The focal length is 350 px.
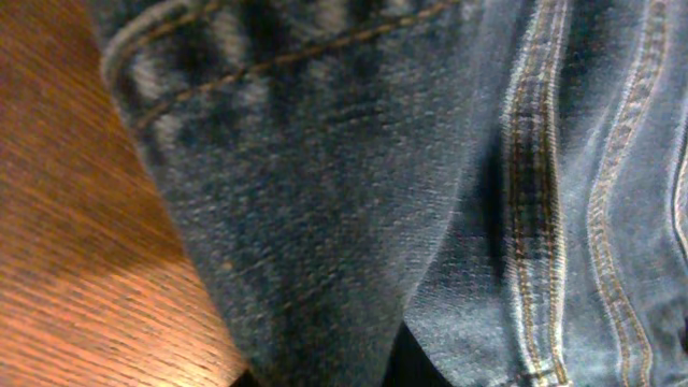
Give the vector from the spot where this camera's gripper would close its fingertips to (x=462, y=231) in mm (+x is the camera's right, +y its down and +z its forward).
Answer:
(40, -21, 20)

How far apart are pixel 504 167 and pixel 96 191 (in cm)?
11.8

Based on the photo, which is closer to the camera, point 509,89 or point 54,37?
point 54,37

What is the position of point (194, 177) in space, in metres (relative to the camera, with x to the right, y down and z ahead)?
(-0.035, -0.004, 0.081)

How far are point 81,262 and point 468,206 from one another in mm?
112

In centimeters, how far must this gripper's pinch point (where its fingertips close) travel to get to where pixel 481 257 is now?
5.2

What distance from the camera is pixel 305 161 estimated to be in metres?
0.085

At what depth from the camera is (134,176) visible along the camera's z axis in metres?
0.088

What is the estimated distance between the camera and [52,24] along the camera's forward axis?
78 mm

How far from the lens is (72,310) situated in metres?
0.087

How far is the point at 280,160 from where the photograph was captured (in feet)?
0.273

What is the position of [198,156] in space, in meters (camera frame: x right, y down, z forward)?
(-0.034, -0.009, 0.081)

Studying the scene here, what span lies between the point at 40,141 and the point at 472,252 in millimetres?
123

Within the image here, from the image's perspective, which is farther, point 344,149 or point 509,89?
point 509,89

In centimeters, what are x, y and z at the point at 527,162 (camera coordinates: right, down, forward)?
(6.0, -1.0, 11.5)

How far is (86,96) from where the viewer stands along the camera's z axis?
8.3cm

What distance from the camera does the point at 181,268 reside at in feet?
0.326

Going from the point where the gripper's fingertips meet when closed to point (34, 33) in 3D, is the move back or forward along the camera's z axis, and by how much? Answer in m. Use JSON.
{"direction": "back", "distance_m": 0.018}

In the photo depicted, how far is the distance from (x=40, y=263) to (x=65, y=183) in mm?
20

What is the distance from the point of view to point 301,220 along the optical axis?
83mm

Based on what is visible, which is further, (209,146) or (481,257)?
(481,257)

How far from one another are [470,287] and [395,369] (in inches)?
2.46

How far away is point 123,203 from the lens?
90mm

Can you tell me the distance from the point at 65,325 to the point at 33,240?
0.023m

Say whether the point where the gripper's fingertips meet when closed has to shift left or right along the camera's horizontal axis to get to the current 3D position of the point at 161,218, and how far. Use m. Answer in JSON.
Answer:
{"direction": "left", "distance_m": 0.048}
